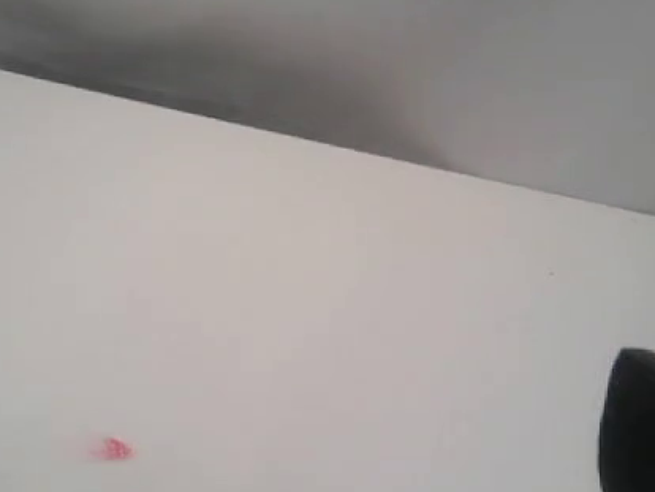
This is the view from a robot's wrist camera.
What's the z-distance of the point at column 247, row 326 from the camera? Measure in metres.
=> 0.469
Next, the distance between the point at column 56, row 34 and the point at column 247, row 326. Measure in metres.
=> 0.355
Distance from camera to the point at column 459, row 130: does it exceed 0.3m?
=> yep
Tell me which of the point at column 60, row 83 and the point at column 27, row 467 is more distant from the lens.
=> point at column 60, row 83
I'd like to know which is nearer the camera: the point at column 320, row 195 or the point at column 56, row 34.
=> point at column 320, row 195
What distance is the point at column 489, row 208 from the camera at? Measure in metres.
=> 0.580
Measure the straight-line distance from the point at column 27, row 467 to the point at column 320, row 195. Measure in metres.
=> 0.274
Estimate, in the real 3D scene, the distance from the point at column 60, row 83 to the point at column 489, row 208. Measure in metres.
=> 0.398
